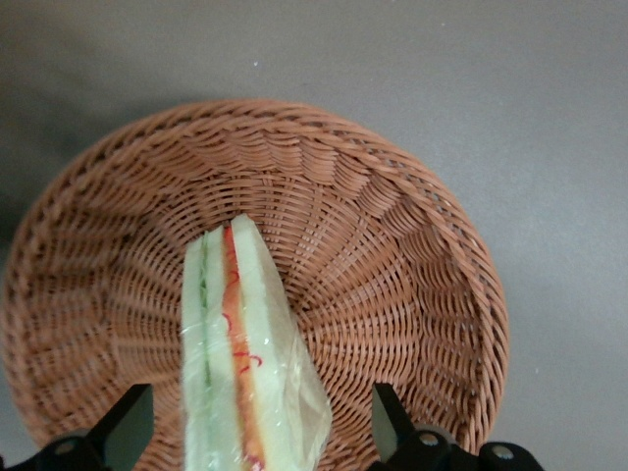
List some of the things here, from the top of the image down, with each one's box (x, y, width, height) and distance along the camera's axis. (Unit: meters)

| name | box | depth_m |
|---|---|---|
| brown wicker basket | [2, 100, 505, 370] | 0.252 |
| wrapped sandwich | [183, 215, 149, 256] | 0.175 |

